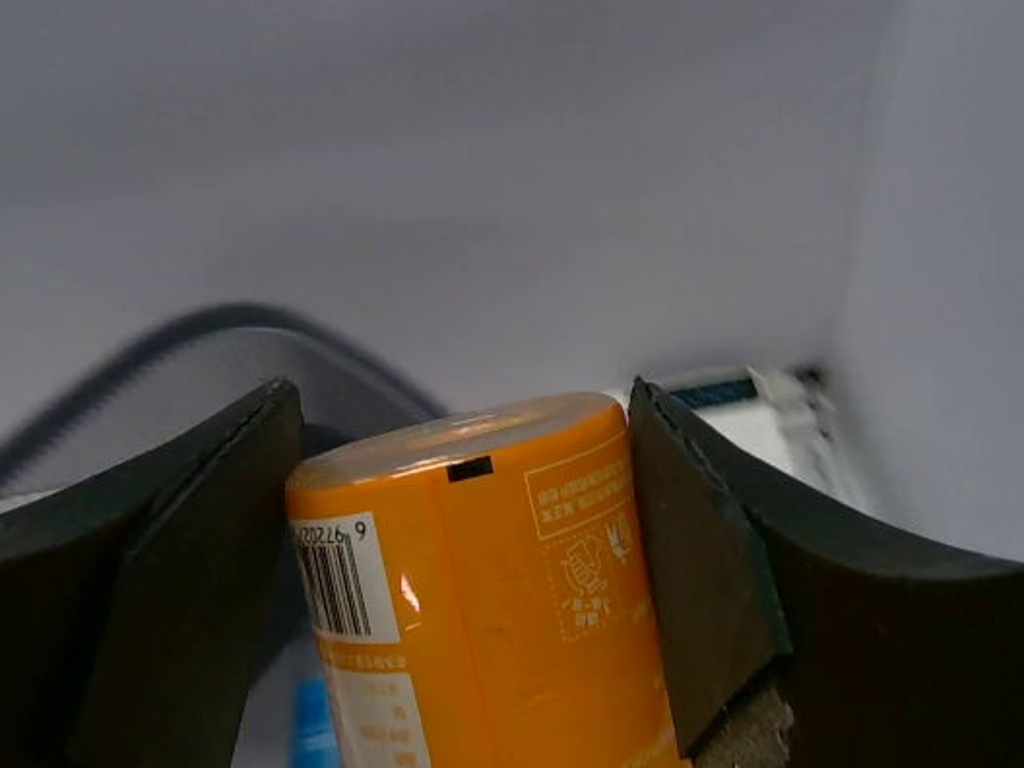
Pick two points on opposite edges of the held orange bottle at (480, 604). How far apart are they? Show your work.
True size ≈ 5.2 cm
Endpoints: (316, 632), (646, 576)
Apparent size = sqrt((646 - 316)^2 + (632 - 576)^2) = 335 px
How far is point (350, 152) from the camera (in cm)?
47.3
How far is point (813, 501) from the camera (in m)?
0.089
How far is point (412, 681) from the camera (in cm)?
10.5
